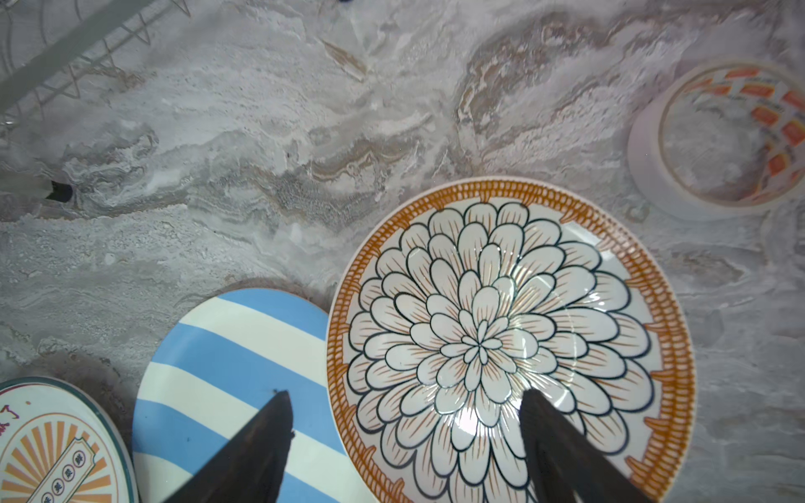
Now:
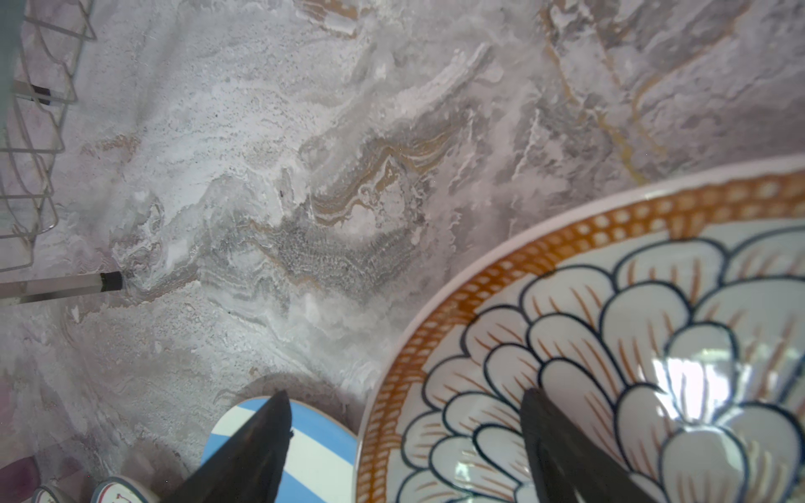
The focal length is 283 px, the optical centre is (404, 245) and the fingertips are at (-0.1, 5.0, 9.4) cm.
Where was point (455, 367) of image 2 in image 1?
[393, 254]
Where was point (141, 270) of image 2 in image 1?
[107, 187]
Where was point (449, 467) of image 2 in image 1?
[379, 314]
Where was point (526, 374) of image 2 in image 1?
[425, 266]
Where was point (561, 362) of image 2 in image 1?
[440, 260]
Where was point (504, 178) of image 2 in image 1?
[428, 176]
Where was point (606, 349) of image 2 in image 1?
[458, 254]
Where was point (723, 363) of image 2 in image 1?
[497, 260]
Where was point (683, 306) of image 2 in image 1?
[485, 235]
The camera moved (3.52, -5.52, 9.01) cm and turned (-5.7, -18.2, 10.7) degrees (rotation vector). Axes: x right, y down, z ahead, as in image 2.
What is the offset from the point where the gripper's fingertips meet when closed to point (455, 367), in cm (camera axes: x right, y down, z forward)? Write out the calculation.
Same point in image 1: (393, 254)
Lens distortion: small
With the camera's turn undone = (393, 254) rotated by (5.7, 18.2, -10.7) degrees = (484, 219)
Disparity in y = 219 - 367 = -148 px
Pixels from centre = 219 - 245 = -26 px
Depth = (focal length * move down - pixels from centre * move ahead) / disparity = (283 * (-5.52) - (-26) * 9.01) / (-148) = (-1562.16 - (-234.26)) / (-148) = -1327.9 / (-148) = 9.0 cm
Right of the camera ~ 1.6 cm
Down from the camera ~ 3.6 cm
Offset = (right, down, depth) - fingertips = (1.6, 3.6, 9.0) - (-0.1, 5.0, 9.4) = (1.7, -1.4, -0.4) cm
Between the fingers? maybe
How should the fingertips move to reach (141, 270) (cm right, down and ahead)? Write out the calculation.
Same point in image 1: (107, 187)
Lens distortion: small
With the camera's turn undone = (107, 187) rotated by (5.7, 18.2, -10.7) degrees = (243, 211)
Disparity in x = 243 - 141 = 102 px
Pixels from centre = 243 - 404 = -161 px
Depth = (focal length * move right - pixels from centre * move ahead) / disparity = (283 * 3.52 - (-161) * 9.01) / 102 = (996.16 - (-1450.61)) / 102 = 2446.77 / 102 = 24.0 cm
Right of the camera ~ -22.4 cm
Down from the camera ~ 2.0 cm
Offset = (right, down, depth) - fingertips = (-22.4, 2.0, 24.0) - (-0.1, 5.0, 9.4) = (-22.3, -3.0, 14.6) cm
Between the fingers? no
